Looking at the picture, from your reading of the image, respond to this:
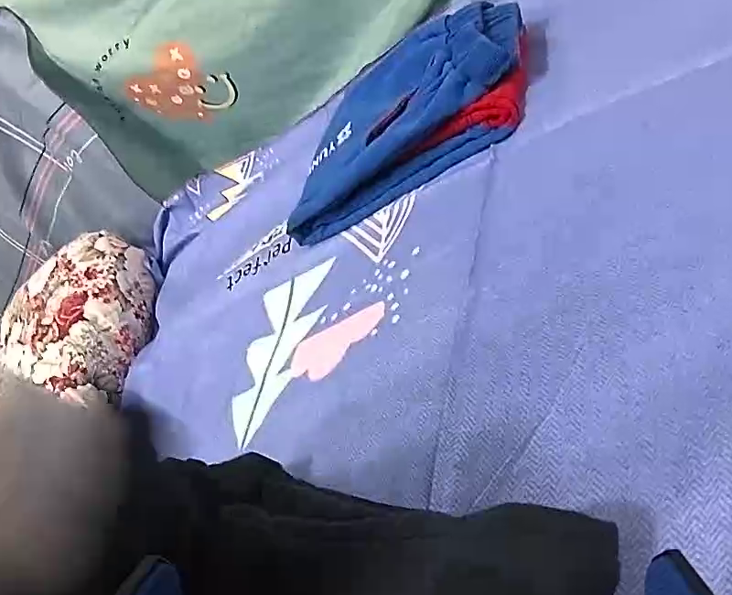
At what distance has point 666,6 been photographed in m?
0.316

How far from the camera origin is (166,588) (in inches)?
3.85

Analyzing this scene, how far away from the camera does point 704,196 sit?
0.701 ft

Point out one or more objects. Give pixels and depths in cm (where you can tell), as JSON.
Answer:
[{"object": "blurred grey mass", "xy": [14, 517]}, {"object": "floral pillow", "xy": [78, 316], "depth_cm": 74.9}]

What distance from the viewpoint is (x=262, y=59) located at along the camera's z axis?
26.48 inches

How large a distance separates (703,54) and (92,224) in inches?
36.42

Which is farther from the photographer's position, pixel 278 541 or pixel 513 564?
pixel 278 541

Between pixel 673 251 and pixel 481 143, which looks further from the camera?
pixel 481 143

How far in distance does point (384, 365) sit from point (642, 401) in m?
0.162

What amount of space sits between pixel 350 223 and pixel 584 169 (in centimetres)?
20.9

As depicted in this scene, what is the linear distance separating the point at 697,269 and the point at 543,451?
95mm

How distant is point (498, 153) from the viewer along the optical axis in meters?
0.366

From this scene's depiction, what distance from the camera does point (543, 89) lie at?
0.366 meters

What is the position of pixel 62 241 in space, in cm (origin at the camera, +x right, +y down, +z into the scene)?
(-57.1, -12.8, 95.8)

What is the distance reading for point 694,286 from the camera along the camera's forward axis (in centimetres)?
18.9

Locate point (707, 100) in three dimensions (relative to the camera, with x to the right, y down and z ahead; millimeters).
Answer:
(176, -114, 250)

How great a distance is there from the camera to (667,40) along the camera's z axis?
0.983ft

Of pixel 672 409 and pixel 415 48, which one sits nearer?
pixel 672 409
